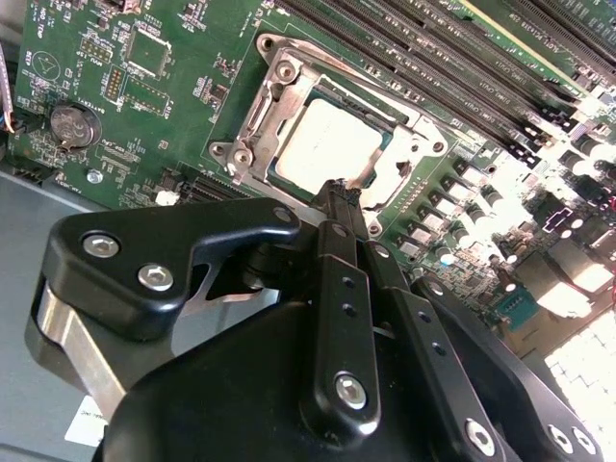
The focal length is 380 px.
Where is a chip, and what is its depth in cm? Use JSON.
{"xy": [322, 144], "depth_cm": 18.0}
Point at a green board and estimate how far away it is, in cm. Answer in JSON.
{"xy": [125, 58], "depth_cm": 17.0}
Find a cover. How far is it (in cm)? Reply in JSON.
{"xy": [288, 108], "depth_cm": 17.3}
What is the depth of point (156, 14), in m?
0.161
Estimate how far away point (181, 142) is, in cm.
19.1
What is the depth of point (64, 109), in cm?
17.7
